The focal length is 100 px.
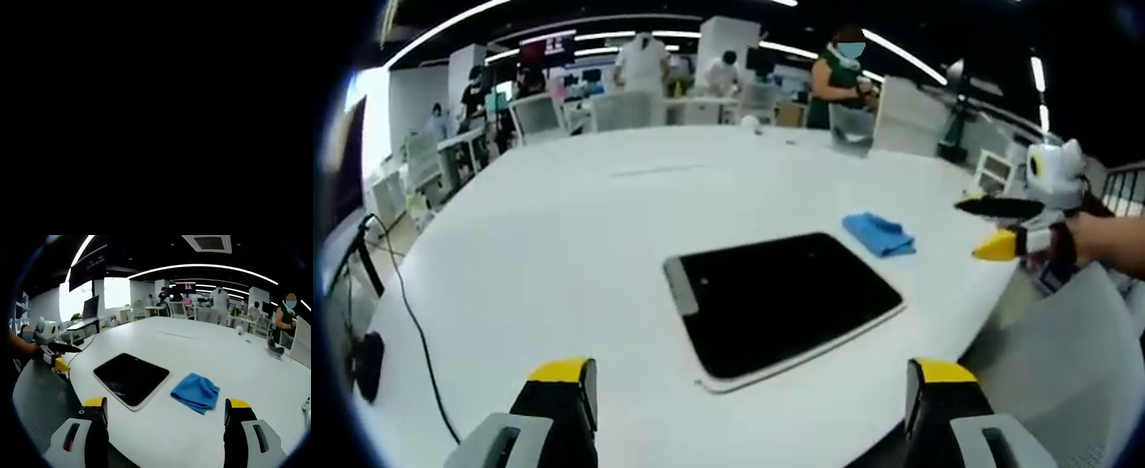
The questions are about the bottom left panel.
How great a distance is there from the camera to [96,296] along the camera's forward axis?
2.436ft

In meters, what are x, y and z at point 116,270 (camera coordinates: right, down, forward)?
(-2.384, -4.305, 3.660)

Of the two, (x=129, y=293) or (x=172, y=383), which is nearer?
(x=172, y=383)

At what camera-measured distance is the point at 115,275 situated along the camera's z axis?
404.3cm

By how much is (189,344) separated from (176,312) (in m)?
1.95

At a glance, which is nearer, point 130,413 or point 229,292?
point 130,413

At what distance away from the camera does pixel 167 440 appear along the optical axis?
0.13 meters

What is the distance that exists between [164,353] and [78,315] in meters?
3.35

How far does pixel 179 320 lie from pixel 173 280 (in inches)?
263.65

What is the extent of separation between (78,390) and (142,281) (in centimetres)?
744.6

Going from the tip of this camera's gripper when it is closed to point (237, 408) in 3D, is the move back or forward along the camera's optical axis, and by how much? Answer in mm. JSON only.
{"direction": "back", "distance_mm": 60}

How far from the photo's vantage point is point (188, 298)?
2.61 m

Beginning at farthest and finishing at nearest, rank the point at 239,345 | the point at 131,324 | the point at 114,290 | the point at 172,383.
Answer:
the point at 114,290 > the point at 131,324 > the point at 239,345 > the point at 172,383

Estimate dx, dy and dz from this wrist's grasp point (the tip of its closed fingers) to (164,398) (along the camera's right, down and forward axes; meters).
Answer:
(-0.004, 0.052, 0.098)

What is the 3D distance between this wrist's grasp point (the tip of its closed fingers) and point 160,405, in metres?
0.10

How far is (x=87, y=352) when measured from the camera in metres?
0.43

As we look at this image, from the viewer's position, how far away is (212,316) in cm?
178.0

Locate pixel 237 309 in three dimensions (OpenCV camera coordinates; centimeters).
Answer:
(247.9, -143.1, 242.6)

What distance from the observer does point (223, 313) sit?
197.9cm

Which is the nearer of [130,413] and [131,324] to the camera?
[130,413]

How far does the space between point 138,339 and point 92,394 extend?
1.340 feet

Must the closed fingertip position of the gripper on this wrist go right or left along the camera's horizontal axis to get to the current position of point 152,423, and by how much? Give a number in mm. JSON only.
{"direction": "left", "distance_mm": 29}

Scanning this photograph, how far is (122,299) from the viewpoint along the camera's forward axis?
5042 mm

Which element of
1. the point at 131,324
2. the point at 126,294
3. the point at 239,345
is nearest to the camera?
the point at 239,345

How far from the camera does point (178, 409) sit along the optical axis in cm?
19.6

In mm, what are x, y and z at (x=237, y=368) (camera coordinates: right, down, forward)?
(291, 58, 310)

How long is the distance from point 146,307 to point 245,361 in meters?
4.09
